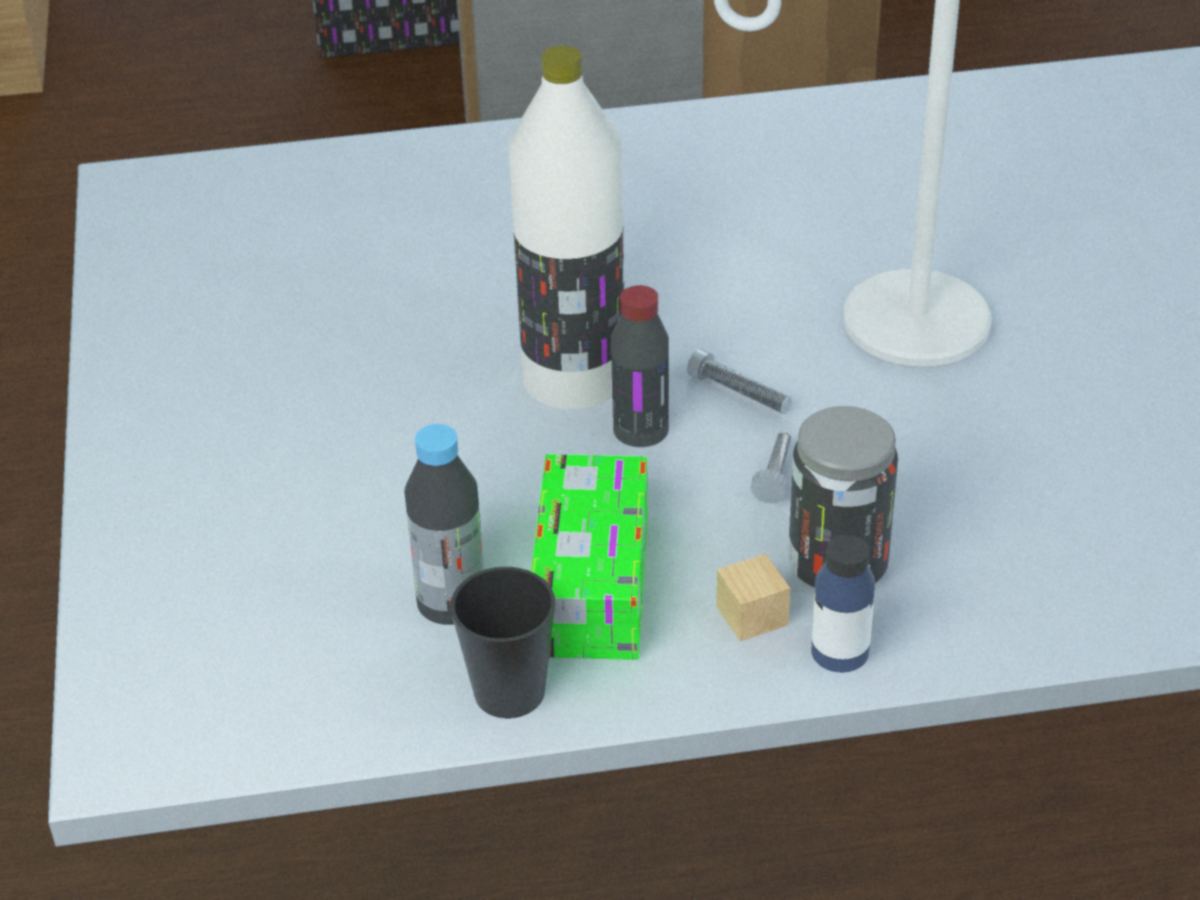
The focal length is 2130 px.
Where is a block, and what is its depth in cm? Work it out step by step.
Location: (753, 597)
Edge pixels: (741, 561), (764, 632)
Span in the image = sqrt((764 - 741)^2 + (632 - 561)^2) = 75 px
Physical span ≈ 5.5 cm
Distance from the camera = focal length * physical span / span in the image = 2130 * 5.5 / 75 = 156.2 cm
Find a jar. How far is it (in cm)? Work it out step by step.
Location: (842, 487)
Edge pixels: (791, 494), (894, 500)
Span in the image = sqrt((894 - 791)^2 + (500 - 494)^2) = 103 px
Physical span ≈ 7.5 cm
Distance from the camera = focal length * physical span / span in the image = 2130 * 7.5 / 103 = 155.1 cm
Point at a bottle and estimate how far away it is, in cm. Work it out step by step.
Location: (441, 522)
Edge pixels: (408, 527), (480, 520)
Span in the image = sqrt((480 - 408)^2 + (527 - 520)^2) = 72 px
Physical span ≈ 5.2 cm
Distance from the camera = focal length * physical span / span in the image = 2130 * 5.2 / 72 = 153.8 cm
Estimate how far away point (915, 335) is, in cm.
181.5
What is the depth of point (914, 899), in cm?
248.3
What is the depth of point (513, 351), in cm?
183.3
